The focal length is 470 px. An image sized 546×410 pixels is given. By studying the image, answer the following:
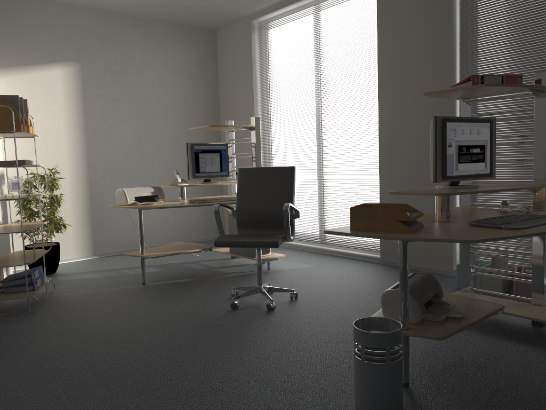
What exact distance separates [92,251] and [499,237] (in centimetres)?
492

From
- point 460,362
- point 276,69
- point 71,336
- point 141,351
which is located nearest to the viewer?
point 460,362

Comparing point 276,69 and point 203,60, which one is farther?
point 203,60

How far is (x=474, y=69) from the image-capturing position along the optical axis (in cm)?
407

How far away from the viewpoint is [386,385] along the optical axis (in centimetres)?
196

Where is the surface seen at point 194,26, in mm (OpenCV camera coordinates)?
(-1087, -2464, 6533)

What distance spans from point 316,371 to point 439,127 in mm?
1501

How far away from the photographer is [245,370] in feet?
8.15

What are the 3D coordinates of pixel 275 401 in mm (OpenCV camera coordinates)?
(11, 891, 2151)

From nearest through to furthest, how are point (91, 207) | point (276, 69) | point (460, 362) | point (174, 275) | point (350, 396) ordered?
point (350, 396), point (460, 362), point (174, 275), point (91, 207), point (276, 69)

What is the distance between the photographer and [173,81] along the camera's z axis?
636cm

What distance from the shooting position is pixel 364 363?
198 cm

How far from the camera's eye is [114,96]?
230 inches

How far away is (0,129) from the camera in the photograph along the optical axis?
11.9ft

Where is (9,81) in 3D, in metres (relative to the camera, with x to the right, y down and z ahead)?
(-2.84, -1.32, 5.09)

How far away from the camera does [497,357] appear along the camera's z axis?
8.31 feet

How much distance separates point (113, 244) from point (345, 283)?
3.18 m

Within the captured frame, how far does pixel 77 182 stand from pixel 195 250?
6.75 feet

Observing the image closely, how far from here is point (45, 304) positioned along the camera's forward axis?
12.6 feet

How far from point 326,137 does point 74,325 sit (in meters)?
3.35

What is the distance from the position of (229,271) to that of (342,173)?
5.72ft

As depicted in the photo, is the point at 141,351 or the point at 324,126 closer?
the point at 141,351

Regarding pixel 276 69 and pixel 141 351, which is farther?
pixel 276 69
